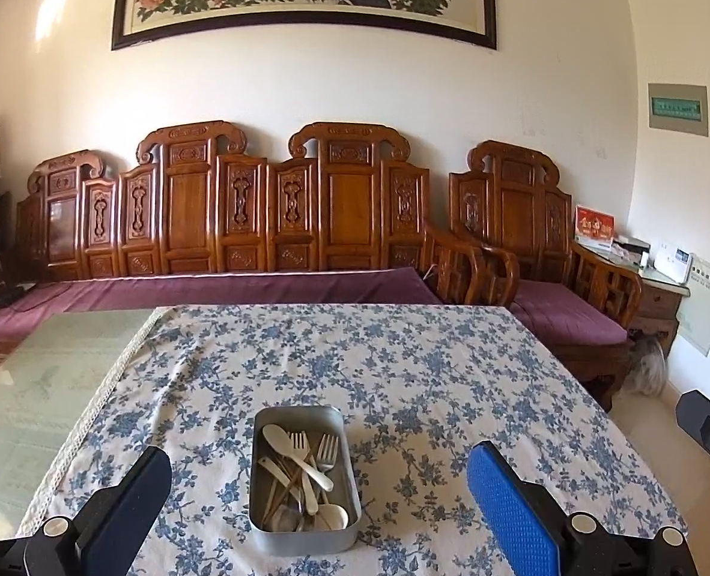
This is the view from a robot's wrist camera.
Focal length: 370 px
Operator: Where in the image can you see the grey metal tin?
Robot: (303, 537)
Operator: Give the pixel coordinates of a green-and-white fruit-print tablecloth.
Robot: This image doesn't seem to have a green-and-white fruit-print tablecloth in it.
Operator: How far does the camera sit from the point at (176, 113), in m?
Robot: around 1.42 meters
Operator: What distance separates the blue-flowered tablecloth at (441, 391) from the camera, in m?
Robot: around 0.64 meters
